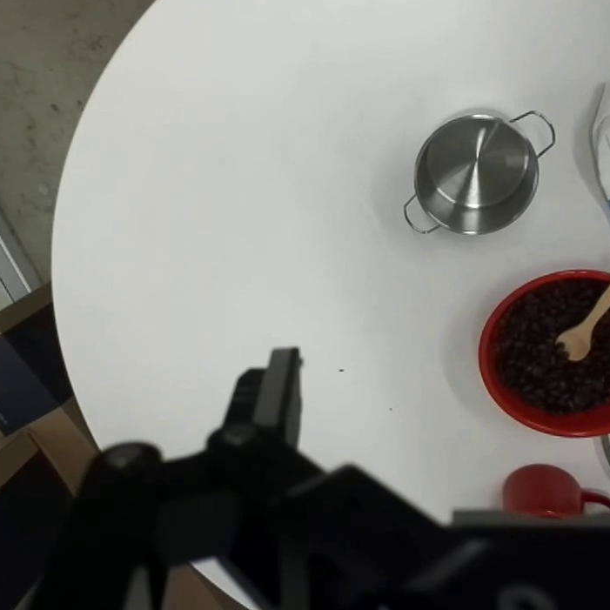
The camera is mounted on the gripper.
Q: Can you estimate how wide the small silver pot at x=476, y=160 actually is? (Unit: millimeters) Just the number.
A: 100
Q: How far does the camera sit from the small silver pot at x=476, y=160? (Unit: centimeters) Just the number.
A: 52.5
